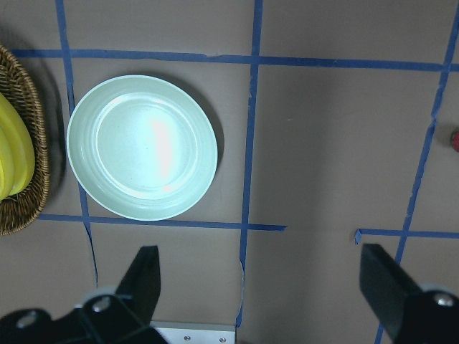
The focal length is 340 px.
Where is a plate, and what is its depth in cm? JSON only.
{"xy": [142, 143], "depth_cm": 45.0}
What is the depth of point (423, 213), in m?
0.482
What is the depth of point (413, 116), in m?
0.435
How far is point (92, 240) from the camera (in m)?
0.509
